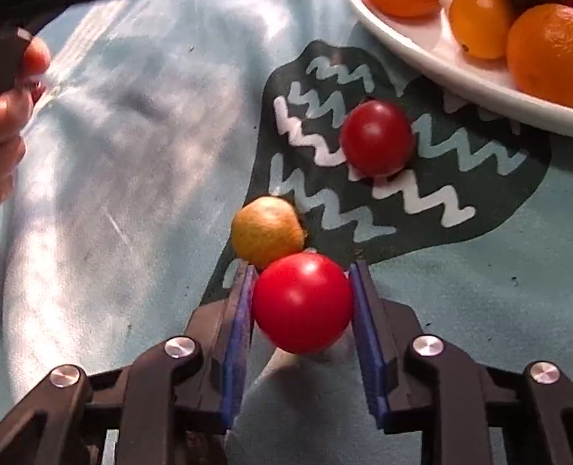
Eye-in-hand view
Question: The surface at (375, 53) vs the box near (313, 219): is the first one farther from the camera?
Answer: The camera can't see the box from here.

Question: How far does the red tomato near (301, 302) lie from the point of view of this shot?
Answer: 10.9 cm

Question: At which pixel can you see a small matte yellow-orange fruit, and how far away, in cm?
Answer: (268, 231), 13.8 cm

